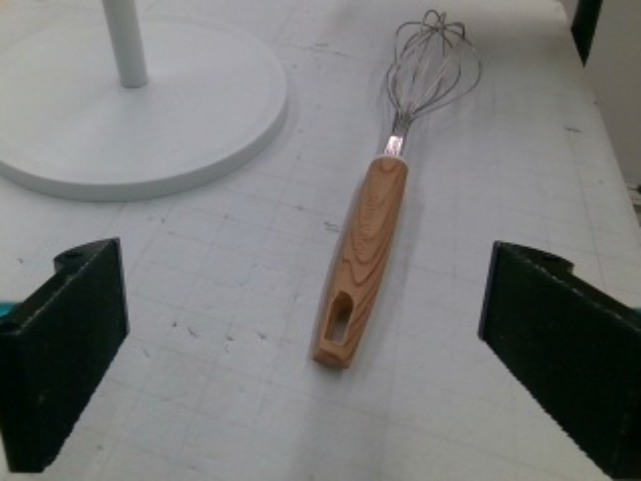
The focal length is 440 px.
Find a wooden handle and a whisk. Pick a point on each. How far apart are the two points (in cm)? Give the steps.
Wooden handle: at (355, 273), depth ≈ 19.1 cm
Whisk: at (435, 67), depth ≈ 35.4 cm
Offset across the image ≈ 18.7 cm
Depth offset = 35.4 - 19.1 = 16.3 cm
Total distance = √(offset across the image² + depth offset²) = √(18.7² + 16.3²) = 24.8 cm
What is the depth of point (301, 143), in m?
0.28
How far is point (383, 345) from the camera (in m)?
0.19
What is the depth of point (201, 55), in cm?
32.2
